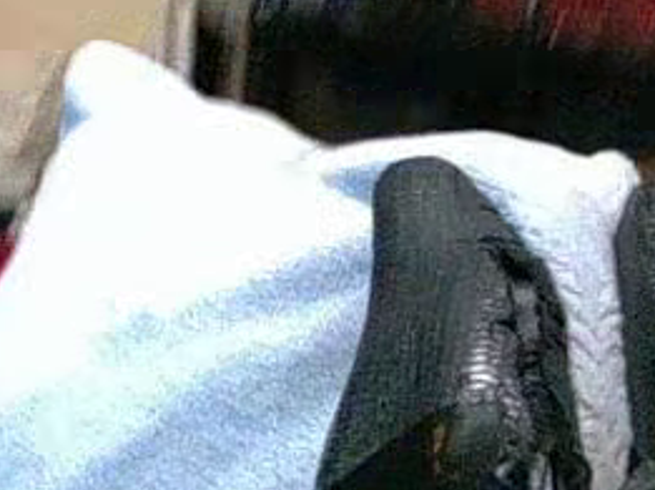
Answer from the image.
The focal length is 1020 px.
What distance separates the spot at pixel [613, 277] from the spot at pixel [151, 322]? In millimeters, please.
54 millimeters
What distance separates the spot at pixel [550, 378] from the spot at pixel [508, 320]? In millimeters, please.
5 millimeters
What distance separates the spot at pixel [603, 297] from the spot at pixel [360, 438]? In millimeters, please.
23 millimeters
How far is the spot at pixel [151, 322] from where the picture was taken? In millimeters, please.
114 millimeters
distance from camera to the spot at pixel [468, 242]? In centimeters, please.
7.4 centimeters
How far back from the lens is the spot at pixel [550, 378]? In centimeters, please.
6.4 centimeters
